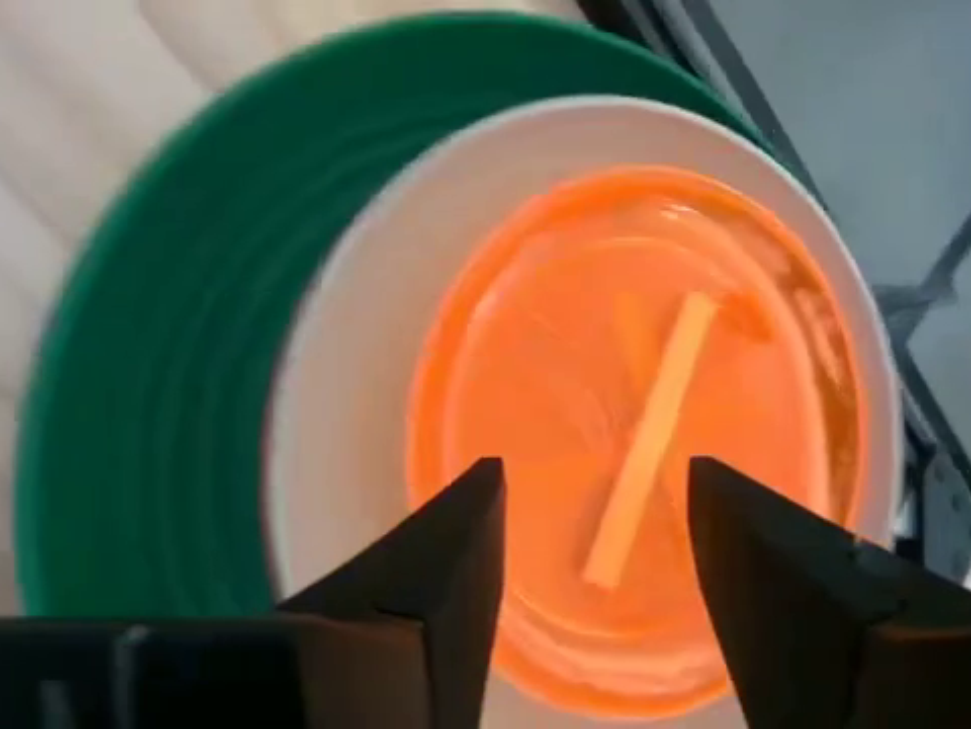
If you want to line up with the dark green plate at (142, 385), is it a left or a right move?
Left.
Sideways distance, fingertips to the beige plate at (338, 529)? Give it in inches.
2.3 in left.
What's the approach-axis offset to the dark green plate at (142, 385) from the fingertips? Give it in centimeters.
Approximately 3.6 cm.
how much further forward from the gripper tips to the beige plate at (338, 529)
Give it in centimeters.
Approximately 3.0 cm.
